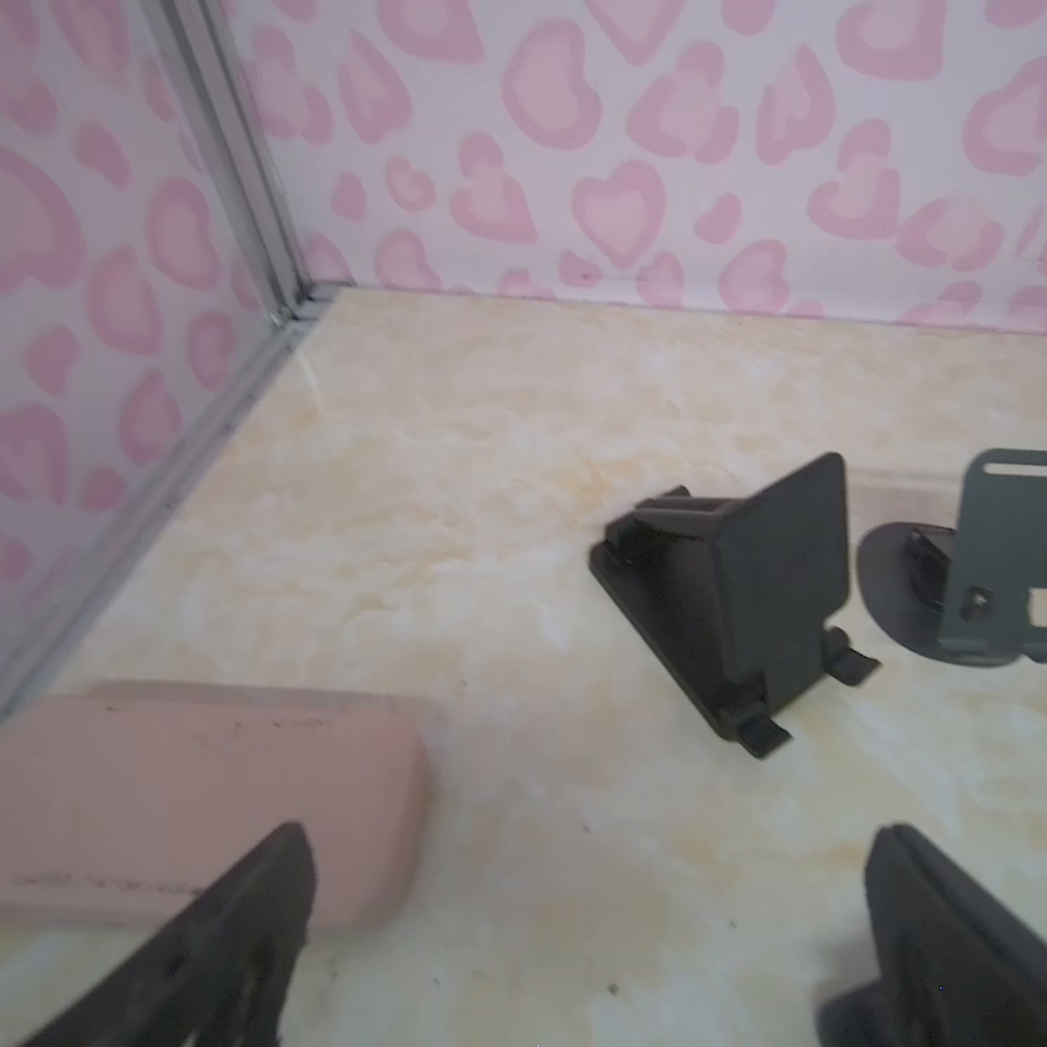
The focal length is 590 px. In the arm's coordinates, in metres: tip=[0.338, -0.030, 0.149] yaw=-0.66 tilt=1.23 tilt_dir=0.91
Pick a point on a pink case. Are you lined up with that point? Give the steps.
Pink case: pixel (173, 796)
Spot straight below the gripper: (583, 997)
Gap right in the image ≈ -0.145 m
Gap up in the image ≈ 0.051 m
Image right, in the arm's axes = (cos(yaw), sin(yaw)) = (cos(-0.66), sin(-0.66)) = (0.790, -0.613)
Image up, in the arm's axes = (-sin(yaw), cos(yaw)) = (0.613, 0.790)
Move = gap right × image right + gap up × image up = -0.145 × (0.790, -0.613) + 0.051 × (0.613, 0.790) = (-0.083, 0.129) m
Target = tip + move = (0.338, -0.030) + (-0.083, 0.129) = (0.255, 0.099) m
Distance to move = √((-0.083)² + 0.129²) = 0.153 m
Lined up (within 0.02 m)? 0.153 ≥ 0.02, so no
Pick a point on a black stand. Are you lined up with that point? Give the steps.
Black stand: pixel (753, 582)
Spot straight below the gripper: (583, 997)
Gap right in the image ≈ 0.062 m
Gap up in the image ≈ 0.103 m
Image right, in the arm's axes = (cos(yaw), sin(yaw)) = (cos(-0.66), sin(-0.66)) = (0.790, -0.613)
Image up, in the arm's axes = (-sin(yaw), cos(yaw)) = (0.613, 0.790)
Move = gap right × image right + gap up × image up = 0.062 × (0.790, -0.613) + 0.103 × (0.613, 0.790) = (0.112, 0.043) m
Target = tip + move = (0.338, -0.030) + (0.112, 0.043) = (0.450, 0.013) m
Distance to move = √(0.112² + 0.043²) = 0.120 m
Lined up (within 0.02 m)? 0.120 ≥ 0.02, so no
